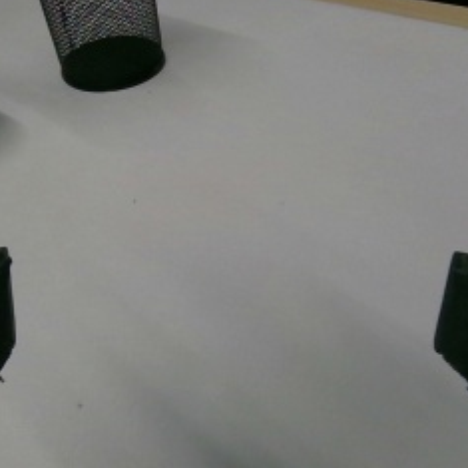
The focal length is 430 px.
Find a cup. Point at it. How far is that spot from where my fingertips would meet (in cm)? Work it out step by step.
Where the fingertips would meet: at (214, 262), depth: about 11.2 cm
Cup: at (100, 20), depth: about 28.8 cm
Forward = object depth - fingertip depth = 28.8 - 11.2 = 17.6 cm
Right of the fingertips: about -6.2 cm
Down from the fingertips: about -14.8 cm
Total distance = sqrt(forward^2 + right^2 + down^2) = sqrt(17.6^2 + (-6.2)^2 + (-14.8)^2) = 23.8 cm
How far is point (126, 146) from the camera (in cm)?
26.8
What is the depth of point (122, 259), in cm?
20.7
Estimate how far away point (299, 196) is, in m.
0.222
